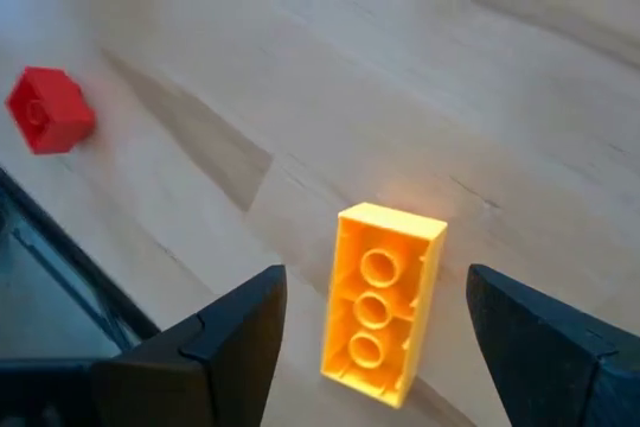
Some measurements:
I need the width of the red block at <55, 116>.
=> 3.6 centimeters.
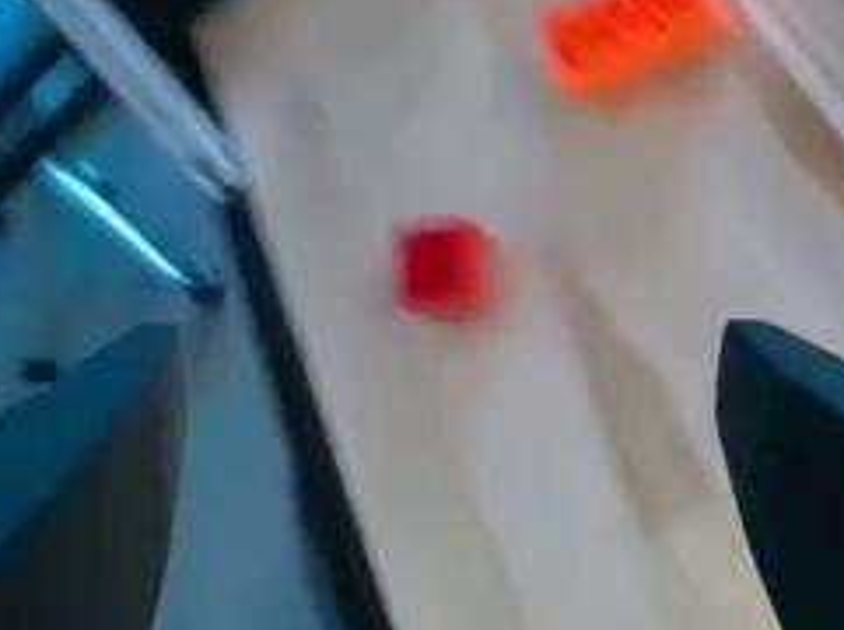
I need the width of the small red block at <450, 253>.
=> 3.8 centimeters.
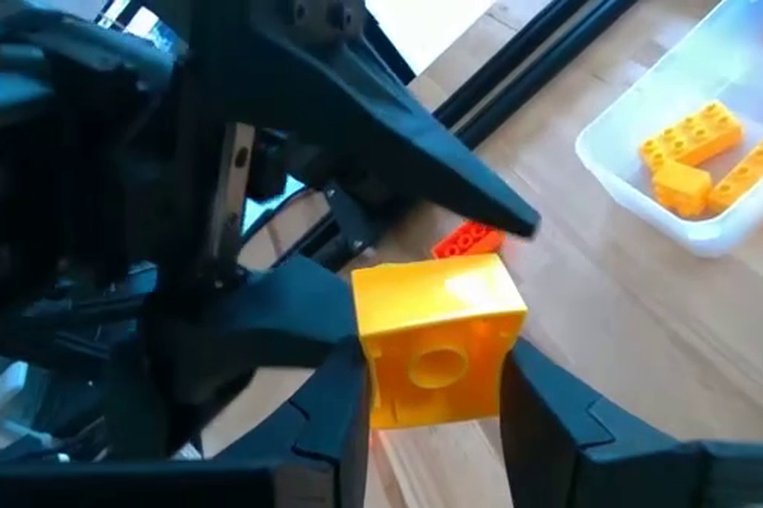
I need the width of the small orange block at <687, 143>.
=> 3.4 centimeters.
